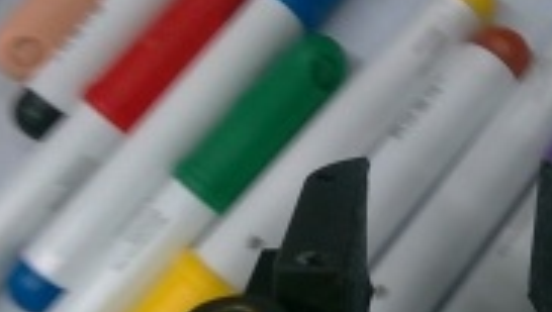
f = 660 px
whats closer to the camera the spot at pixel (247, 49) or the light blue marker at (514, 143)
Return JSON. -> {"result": "light blue marker at (514, 143)"}
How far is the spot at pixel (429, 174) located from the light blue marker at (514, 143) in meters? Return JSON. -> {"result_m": 0.019}
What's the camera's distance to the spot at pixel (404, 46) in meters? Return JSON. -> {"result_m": 0.149}
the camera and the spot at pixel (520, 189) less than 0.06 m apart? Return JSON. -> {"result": false}
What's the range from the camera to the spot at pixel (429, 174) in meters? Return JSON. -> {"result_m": 0.139}
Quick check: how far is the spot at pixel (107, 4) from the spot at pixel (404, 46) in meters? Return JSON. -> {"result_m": 0.077}
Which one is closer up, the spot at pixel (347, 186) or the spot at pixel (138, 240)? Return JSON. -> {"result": "spot at pixel (347, 186)"}
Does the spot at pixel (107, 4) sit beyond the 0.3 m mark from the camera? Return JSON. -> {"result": false}
